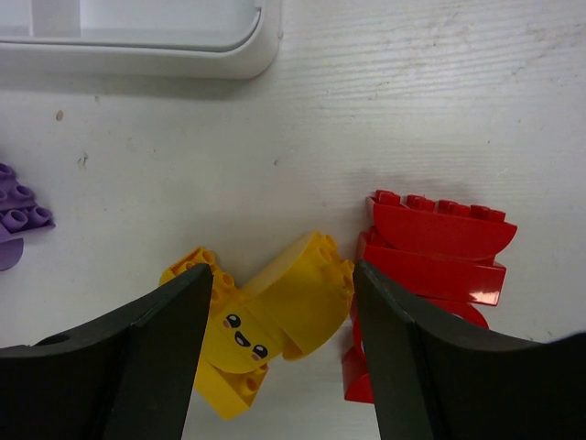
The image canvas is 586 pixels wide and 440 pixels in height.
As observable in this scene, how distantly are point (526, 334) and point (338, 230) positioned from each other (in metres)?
0.118

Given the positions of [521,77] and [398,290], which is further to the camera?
[521,77]

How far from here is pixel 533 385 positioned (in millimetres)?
42

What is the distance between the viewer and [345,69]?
182 millimetres

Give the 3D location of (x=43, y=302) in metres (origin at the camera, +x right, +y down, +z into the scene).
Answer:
(-0.154, 0.049, 0.219)

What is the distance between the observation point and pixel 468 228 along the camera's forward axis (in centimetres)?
15.8

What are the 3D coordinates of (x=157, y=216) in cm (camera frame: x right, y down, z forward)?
(-7.7, -0.3, 20.4)

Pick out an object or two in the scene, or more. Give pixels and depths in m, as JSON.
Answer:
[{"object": "red lego", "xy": [440, 253], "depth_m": 0.161}, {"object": "yellow lego", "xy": [275, 313], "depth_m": 0.157}, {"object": "purple lego", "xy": [13, 220], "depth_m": 0.183}]

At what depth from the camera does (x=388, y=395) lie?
0.311 feet

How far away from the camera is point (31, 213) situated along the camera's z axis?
7.78 inches

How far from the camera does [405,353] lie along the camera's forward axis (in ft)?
0.261

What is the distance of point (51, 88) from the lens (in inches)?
7.73

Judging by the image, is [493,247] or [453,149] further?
[453,149]

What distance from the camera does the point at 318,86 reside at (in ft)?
0.605

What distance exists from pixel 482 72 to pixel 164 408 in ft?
0.640

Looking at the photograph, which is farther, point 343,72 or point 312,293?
point 343,72

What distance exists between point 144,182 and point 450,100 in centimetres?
16.8

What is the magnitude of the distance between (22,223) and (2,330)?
0.088 metres
